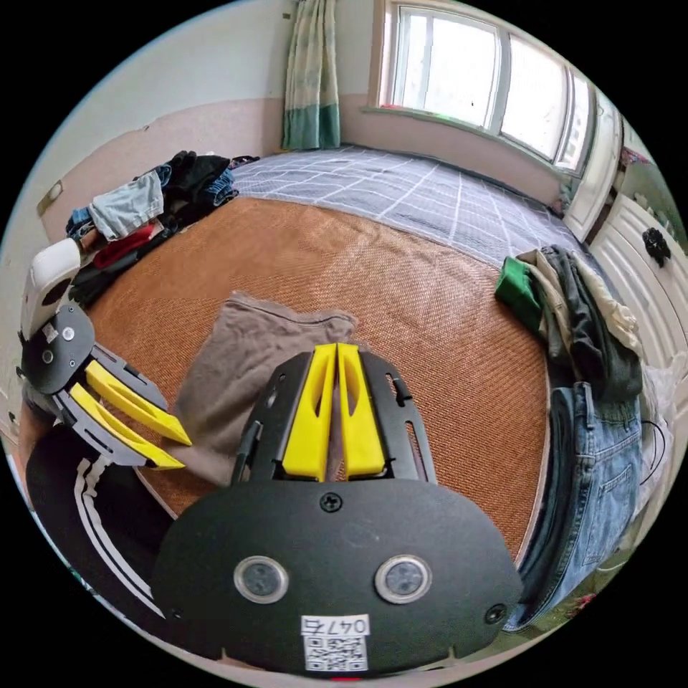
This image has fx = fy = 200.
The photo places the spot at (471,287) at a depth of forty centimetres.
The photo places the spot at (193,222) at a depth of fifty-four centimetres.
The photo places the spot at (495,197) at a depth of ninety-two centimetres.
The photo places the spot at (452,236) at a depth of fifty-two centimetres.
The photo places the spot at (453,516) at a depth of four centimetres.
